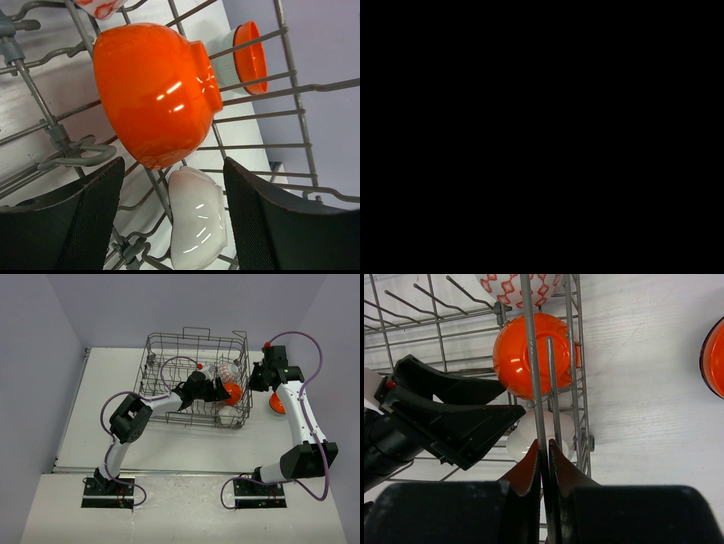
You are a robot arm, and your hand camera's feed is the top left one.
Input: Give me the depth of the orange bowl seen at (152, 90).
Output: 12.3 centimetres
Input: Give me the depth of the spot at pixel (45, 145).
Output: 17.6 centimetres
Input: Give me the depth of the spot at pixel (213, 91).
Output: 14.4 centimetres
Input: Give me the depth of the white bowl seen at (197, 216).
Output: 17.2 centimetres
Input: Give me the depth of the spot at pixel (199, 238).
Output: 16.9 centimetres
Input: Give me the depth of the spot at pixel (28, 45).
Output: 17.2 centimetres
